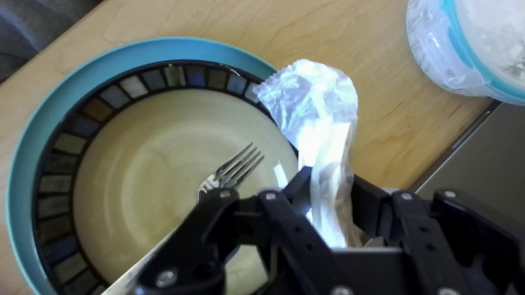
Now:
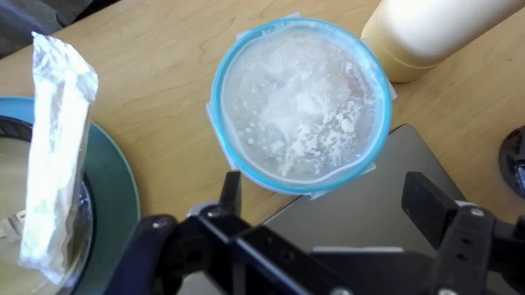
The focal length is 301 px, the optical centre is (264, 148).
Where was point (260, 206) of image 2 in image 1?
[442, 127]
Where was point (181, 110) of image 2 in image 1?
[342, 30]
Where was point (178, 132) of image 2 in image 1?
[343, 58]
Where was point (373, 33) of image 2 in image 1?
out of view
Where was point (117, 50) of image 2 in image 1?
out of view
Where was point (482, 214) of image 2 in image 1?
on the gripper
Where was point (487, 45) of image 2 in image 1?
out of view
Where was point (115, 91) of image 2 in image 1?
[264, 17]
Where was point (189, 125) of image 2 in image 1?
[354, 48]
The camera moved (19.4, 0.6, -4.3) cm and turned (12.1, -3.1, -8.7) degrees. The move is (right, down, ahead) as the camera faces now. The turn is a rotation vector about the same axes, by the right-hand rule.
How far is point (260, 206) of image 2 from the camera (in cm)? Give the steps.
Same point in image 1: (442, 127)
Lens distortion: small
With the camera's turn undone = (442, 127) rotated by (-12.1, 3.1, 8.7) degrees = (464, 221)
Shift in x = 464 - 260 = 204 px
Pixels from centre = 464 - 264 = 200 px
Depth = (focal length · move right - pixels from centre · move ahead) / shift = (301 · 19.4 - 200 · (-4.3)) / 204 = (5839.4 - (-860)) / 204 = 6699.4 / 204 = 32.8 cm
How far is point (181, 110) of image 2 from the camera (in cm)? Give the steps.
Same point in image 1: (342, 30)
Lens distortion: small
With the camera's turn undone = (342, 30) rotated by (-12.1, 3.1, 8.7) degrees = (367, 111)
Shift in x = 367 - 181 = 186 px
Pixels from centre = 367 - 264 = 103 px
Depth = (focal length · move right - pixels from centre · move ahead) / shift = (301 · 19.4 - 103 · (-4.3)) / 186 = (5839.4 - (-442.9)) / 186 = 6282.3 / 186 = 33.8 cm
